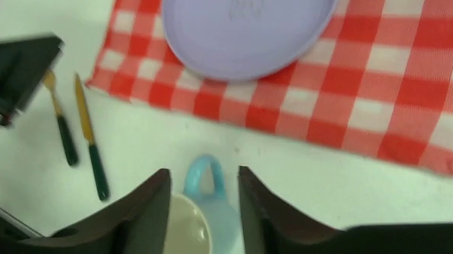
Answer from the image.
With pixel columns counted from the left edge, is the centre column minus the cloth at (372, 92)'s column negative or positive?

Negative

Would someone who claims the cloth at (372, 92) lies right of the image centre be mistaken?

No

